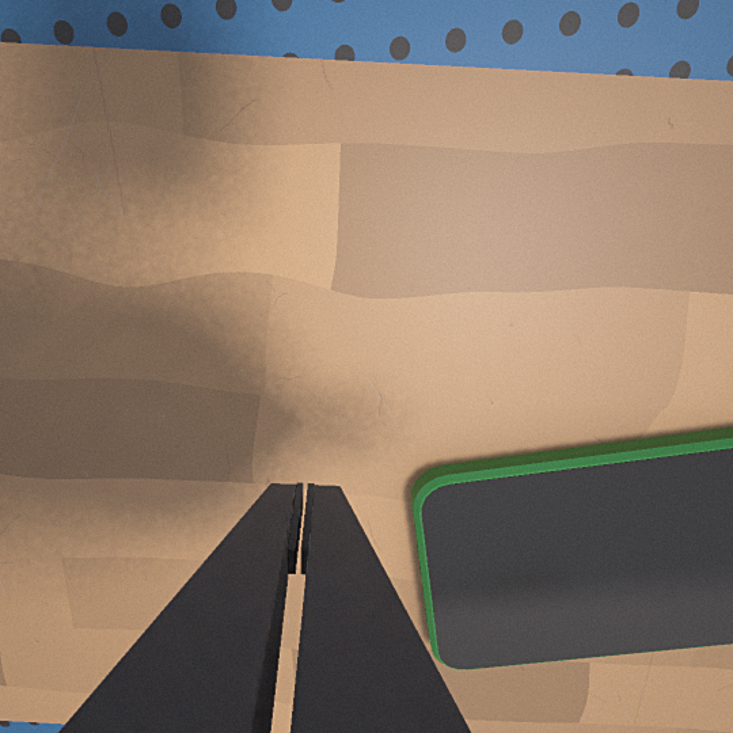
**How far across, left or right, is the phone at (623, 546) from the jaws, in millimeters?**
Right by 87 millimeters

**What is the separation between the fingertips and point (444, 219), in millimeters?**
About 70 millimeters

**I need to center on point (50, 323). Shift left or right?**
Left

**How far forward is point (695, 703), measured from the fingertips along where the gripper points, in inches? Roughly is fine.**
About 1 inch

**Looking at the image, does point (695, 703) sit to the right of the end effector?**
Yes

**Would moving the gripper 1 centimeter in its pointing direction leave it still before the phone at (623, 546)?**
Yes

